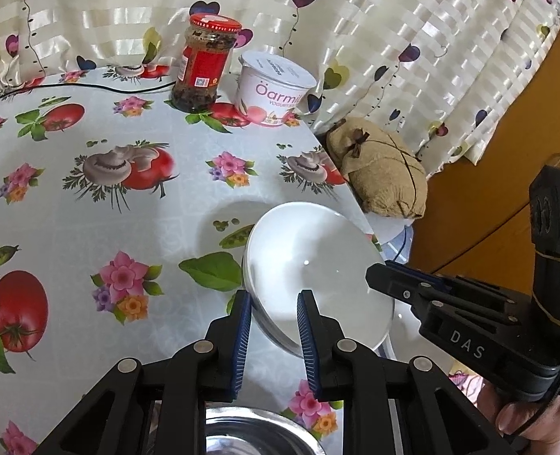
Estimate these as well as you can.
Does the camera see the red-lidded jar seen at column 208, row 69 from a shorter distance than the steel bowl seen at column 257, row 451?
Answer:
No.
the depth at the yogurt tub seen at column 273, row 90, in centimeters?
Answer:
Around 29.8 cm.
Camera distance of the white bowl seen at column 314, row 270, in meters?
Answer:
Around 0.185 m.
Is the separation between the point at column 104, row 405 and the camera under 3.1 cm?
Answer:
No.
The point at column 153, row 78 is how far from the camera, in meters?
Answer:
Around 0.325 m.
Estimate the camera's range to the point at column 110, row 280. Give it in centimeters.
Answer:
Around 15.6 cm.
